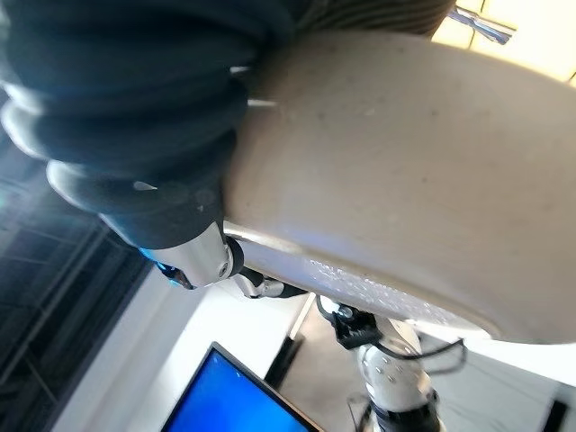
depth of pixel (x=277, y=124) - 8.9 cm
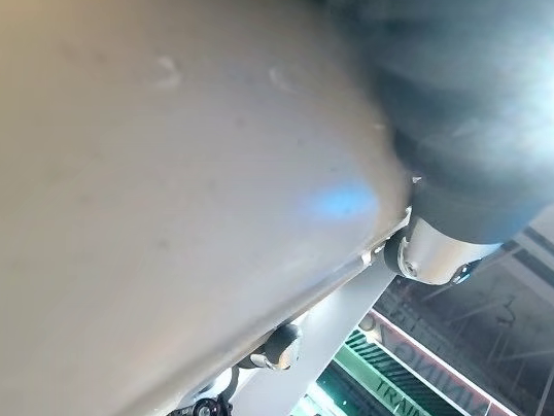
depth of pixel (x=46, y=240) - 6.5 cm
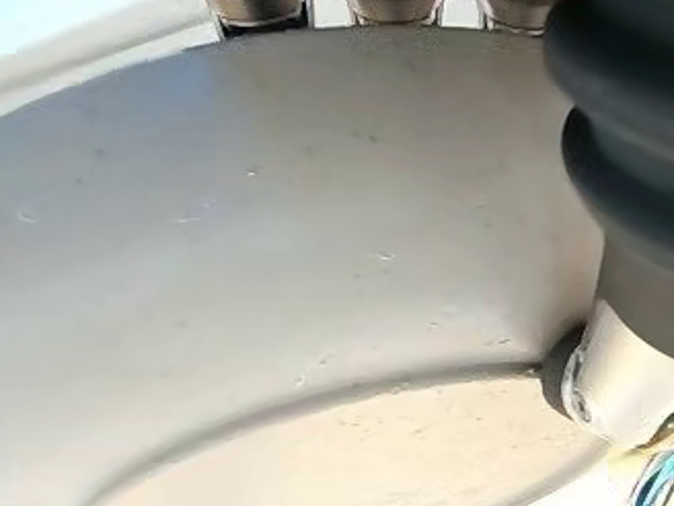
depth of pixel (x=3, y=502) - 12.6 cm
